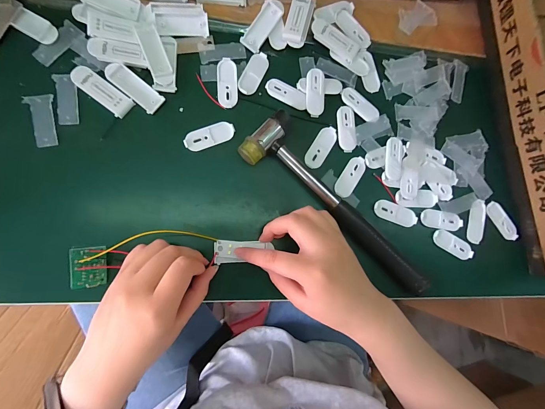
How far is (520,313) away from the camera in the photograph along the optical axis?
0.623 metres

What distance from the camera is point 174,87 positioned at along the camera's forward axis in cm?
27.3

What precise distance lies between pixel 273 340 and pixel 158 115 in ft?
1.165

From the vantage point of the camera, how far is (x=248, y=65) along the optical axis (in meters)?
0.288

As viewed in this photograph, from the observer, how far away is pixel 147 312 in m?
0.190

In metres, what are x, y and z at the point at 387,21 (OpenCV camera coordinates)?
(0.131, -0.210, 0.318)

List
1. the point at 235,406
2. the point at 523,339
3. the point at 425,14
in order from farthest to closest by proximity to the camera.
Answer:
1. the point at 523,339
2. the point at 425,14
3. the point at 235,406

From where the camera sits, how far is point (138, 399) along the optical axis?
0.383 m

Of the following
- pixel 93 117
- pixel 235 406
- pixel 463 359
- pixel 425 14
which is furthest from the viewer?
pixel 463 359

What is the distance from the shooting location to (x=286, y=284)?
0.812ft

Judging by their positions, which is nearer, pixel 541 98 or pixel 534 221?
pixel 541 98

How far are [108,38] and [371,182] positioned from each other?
294 mm

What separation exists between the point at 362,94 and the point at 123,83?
0.246 meters

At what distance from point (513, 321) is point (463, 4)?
681 millimetres

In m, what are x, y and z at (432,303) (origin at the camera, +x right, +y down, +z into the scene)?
(0.506, 0.313, 0.872)

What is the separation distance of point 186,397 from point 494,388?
110.9cm

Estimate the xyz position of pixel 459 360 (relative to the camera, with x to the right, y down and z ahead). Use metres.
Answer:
(0.754, 0.627, 1.111)

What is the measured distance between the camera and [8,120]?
24.4 centimetres

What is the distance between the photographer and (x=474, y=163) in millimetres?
315

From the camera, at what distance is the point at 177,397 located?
0.372 m

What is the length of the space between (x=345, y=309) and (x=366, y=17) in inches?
12.28

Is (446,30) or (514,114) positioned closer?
(514,114)

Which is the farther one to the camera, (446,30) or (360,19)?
(446,30)
